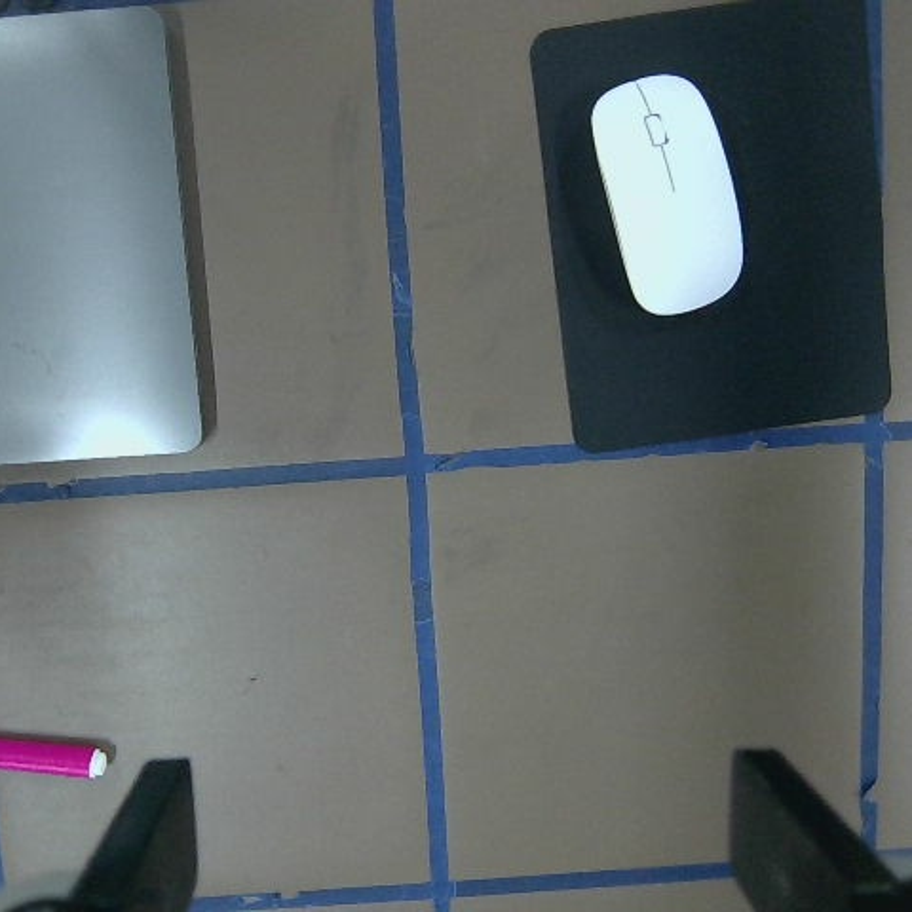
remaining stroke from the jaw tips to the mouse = 26.6 cm
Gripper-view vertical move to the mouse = Up
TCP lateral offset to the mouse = Right: 11.6 cm
